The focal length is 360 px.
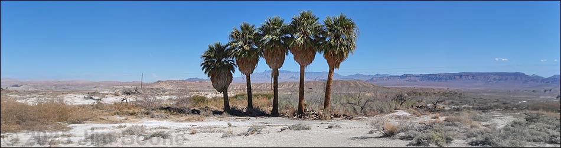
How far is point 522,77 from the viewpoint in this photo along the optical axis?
44.0 ft

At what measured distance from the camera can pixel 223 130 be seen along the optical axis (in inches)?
591

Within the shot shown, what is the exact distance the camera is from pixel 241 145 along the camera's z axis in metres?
11.0

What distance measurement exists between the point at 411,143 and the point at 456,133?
257cm

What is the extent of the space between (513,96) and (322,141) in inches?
262

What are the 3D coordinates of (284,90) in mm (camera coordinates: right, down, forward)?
(789, 2999, 64312)

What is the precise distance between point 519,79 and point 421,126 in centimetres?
400

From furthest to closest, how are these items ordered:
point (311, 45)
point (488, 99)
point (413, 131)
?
point (311, 45) → point (488, 99) → point (413, 131)

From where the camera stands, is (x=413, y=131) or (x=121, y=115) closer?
(x=413, y=131)

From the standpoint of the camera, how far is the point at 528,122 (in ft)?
44.6

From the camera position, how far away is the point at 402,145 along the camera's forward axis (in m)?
11.3

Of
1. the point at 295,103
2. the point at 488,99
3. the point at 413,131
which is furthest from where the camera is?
the point at 295,103

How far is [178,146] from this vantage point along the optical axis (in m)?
10.8

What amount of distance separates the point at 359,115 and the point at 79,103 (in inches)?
969

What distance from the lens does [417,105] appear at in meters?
32.2

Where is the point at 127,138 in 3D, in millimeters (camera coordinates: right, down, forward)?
(-5241, 2212, 12344)

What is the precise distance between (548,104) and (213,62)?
67.2 feet

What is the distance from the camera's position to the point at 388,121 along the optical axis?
59.8 feet

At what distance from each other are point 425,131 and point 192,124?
39.2 feet

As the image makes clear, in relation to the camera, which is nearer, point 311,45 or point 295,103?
point 311,45

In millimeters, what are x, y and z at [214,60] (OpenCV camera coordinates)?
(-4818, -964, 26172)

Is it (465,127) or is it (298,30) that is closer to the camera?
(465,127)

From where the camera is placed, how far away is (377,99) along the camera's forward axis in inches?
1296
